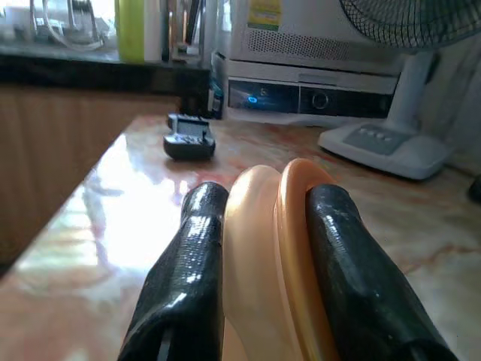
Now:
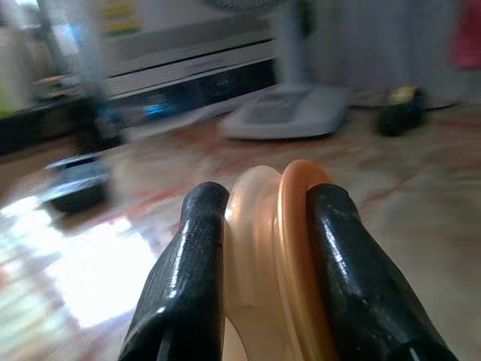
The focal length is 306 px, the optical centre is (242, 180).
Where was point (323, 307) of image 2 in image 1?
on the gripper
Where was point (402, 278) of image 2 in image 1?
on the gripper
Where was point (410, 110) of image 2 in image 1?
out of view
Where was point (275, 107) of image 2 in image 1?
[376, 138]
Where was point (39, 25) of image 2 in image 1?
out of view
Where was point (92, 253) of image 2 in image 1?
hidden
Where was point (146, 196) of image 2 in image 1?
hidden
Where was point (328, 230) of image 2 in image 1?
on the gripper
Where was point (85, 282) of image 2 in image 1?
hidden
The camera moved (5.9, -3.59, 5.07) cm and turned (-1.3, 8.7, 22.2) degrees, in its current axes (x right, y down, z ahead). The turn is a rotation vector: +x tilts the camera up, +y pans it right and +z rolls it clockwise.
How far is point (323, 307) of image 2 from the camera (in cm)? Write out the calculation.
Same point in image 1: it moves with the camera, so can't triangulate
Estimated depth ≈ 6.5 cm
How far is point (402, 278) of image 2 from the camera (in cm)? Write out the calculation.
Same point in image 1: it moves with the camera, so can't triangulate
Estimated depth ≈ 6.0 cm
